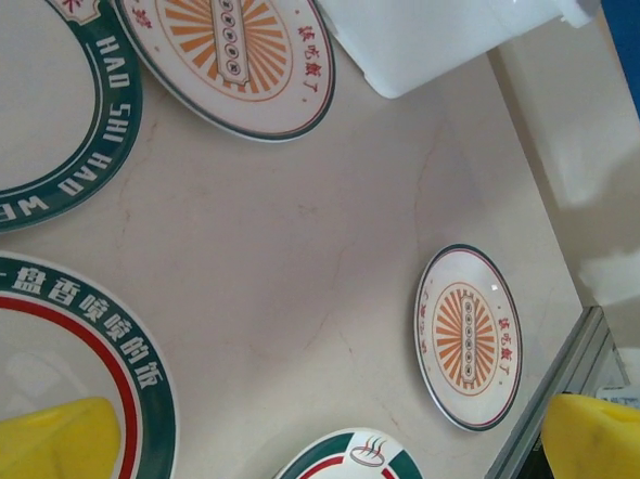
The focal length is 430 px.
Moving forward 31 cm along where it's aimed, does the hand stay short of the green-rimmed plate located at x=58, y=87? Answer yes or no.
No
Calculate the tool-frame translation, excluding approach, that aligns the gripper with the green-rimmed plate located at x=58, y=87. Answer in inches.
5.9 in left, 2.2 in up
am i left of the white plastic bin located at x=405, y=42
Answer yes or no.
Yes
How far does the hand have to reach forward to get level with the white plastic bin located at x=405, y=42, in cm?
Roughly 34.0 cm
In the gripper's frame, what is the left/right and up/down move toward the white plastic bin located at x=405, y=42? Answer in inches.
2.6 in right, 3.2 in up
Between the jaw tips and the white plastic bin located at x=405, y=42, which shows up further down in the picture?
The jaw tips
